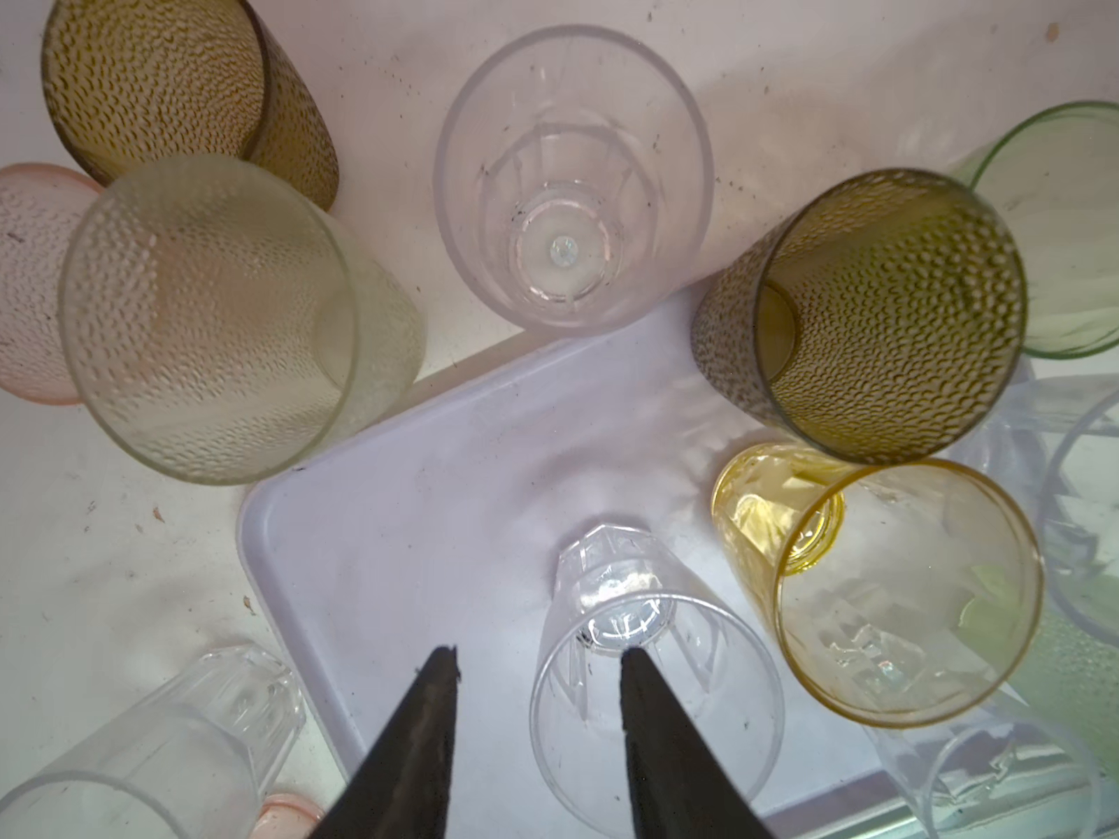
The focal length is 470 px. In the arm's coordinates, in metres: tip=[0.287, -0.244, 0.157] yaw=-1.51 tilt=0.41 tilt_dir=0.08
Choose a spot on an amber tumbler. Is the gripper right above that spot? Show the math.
Amber tumbler: at (168, 77)
Where the gripper would land: (535, 504)
Error right in the picture ≈ -0.141 m
Error up in the picture ≈ 0.167 m
Picture right, in the arm's axes = (cos(yaw), sin(yaw)) = (cos(-1.51), sin(-1.51)) = (0.061, -0.998)
Picture up, in the arm's axes = (-sin(yaw), cos(yaw)) = (0.998, 0.061)
Move = error right · picture right + error up · picture up = -0.141 · (0.061, -0.998) + 0.167 · (0.998, 0.061) = (0.158, 0.151) m
Goal = tip + move = (0.287, -0.244) + (0.158, 0.151) = (0.445, -0.093) m
Length of the move = √(0.158² + 0.151²) = 0.219 m
Lined up (within 0.02 m)? 0.219 ≥ 0.02, so no
